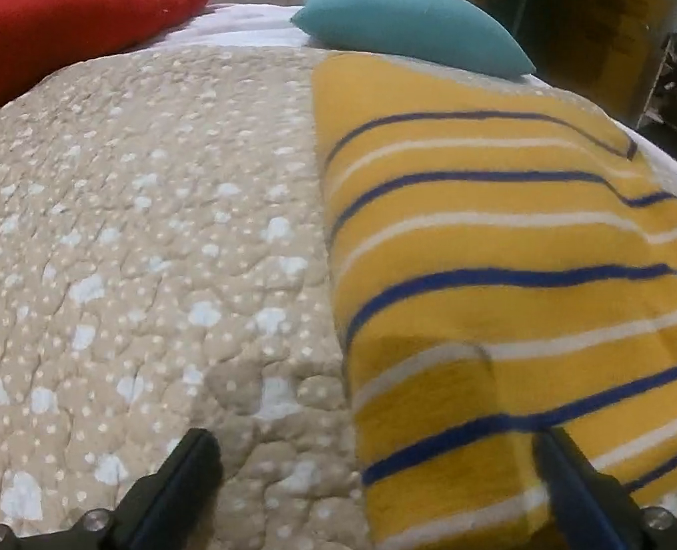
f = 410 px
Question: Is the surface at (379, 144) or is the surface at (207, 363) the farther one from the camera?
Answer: The surface at (379, 144)

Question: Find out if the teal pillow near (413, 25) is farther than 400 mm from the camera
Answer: Yep

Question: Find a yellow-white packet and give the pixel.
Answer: I can't find the yellow-white packet in this picture.

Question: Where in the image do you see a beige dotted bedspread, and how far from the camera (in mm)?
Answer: (116, 269), 168 mm

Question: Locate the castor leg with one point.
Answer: I can't tell, because I don't see any castor leg.

